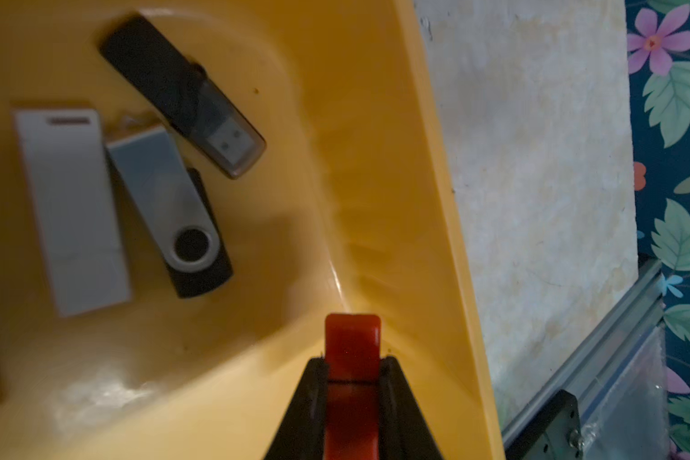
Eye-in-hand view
Operator: Please determine how far apart the red drive at 352,340 and the silver drive at 162,190 are. (Unit: m) Leave out the unit.
Robot: 0.074
Operator: Tell me how wide the black drive at 157,68 is. (Unit: m) Leave out the unit.
Robot: 0.020
